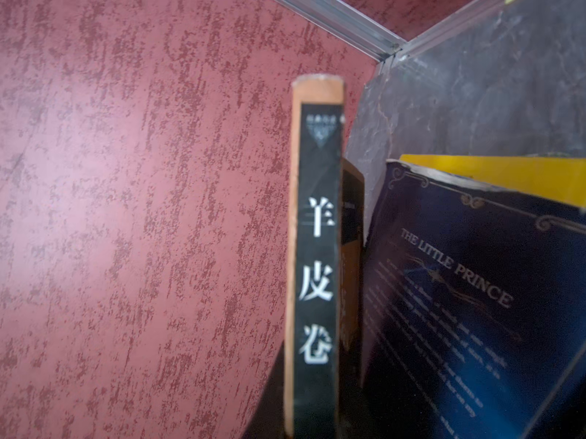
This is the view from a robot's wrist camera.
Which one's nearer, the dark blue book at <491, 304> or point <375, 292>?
Closer: the dark blue book at <491, 304>
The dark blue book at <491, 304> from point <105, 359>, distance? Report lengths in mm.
Roughly 567 millimetres.
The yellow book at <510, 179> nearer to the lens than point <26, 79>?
yes
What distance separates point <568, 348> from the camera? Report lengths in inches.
Maybe 3.6 inches.
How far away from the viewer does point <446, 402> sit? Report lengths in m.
The depth is 0.132 metres.
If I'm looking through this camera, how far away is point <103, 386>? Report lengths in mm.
It's about 458 millimetres away.
